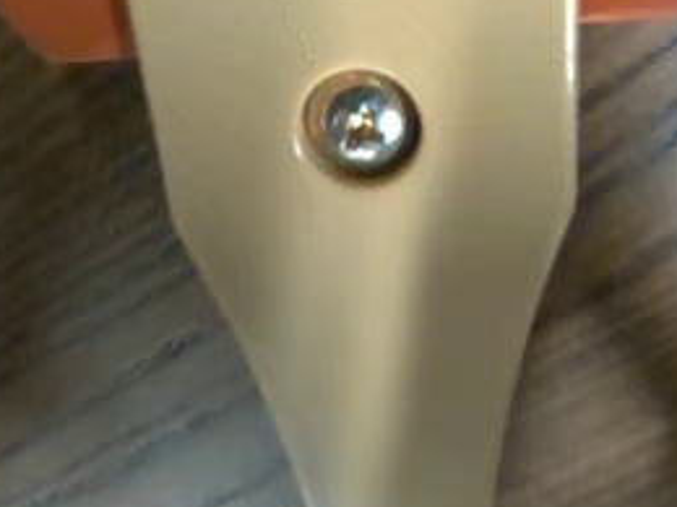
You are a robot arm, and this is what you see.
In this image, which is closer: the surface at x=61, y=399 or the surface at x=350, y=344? The surface at x=350, y=344
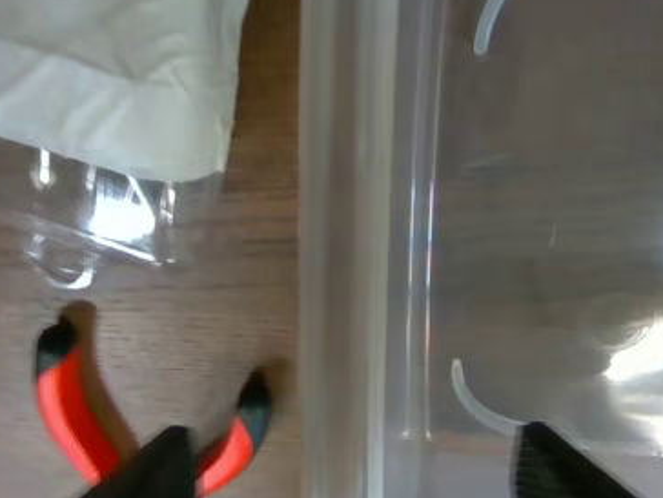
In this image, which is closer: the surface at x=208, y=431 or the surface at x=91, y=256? The surface at x=91, y=256
